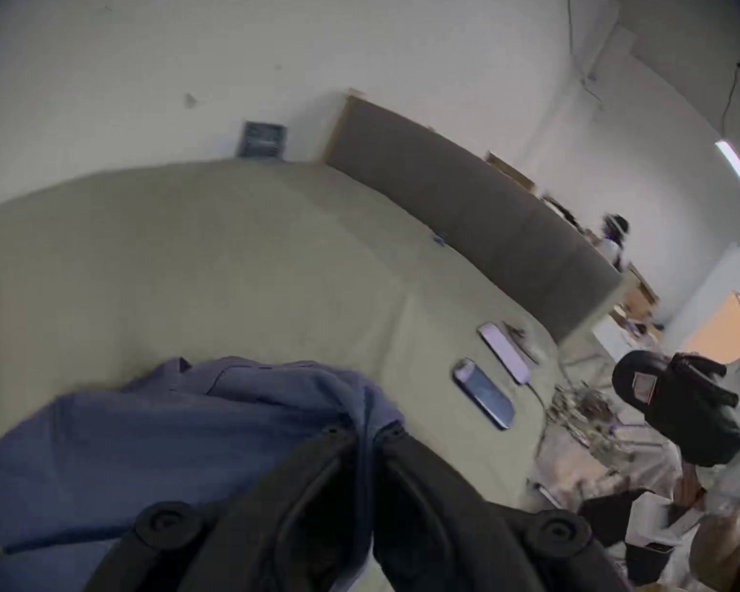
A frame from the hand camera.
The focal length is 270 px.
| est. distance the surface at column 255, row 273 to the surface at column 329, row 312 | 133 millimeters |
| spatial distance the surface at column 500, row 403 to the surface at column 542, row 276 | 415 millimeters |
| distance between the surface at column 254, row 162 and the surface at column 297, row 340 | 640 millimeters |
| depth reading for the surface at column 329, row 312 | 417 millimeters |
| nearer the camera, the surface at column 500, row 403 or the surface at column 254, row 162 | The surface at column 500, row 403 |
